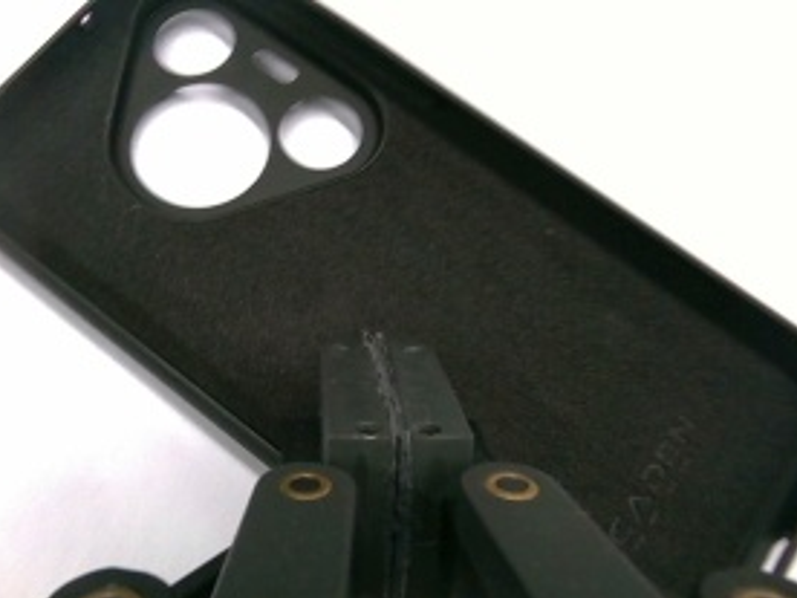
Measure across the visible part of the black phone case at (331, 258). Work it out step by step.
True size ≈ 17.7 cm
Edge pixels: (35, 57), (763, 553)
Size in the image = √((763 − 35)² + (553 − 57)²) = 881 px
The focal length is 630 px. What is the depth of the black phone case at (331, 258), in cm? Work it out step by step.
Depth = focal length × true size / size in the image = 630 × 17.7 / 881 = 12.7 cm
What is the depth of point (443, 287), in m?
0.12
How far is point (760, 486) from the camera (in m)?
0.11
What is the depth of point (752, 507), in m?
0.11
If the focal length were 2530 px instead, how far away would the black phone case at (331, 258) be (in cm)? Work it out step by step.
Depth = focal length × true size / size in the image = 2530 × 17.7 / 881 = 50.8 cm
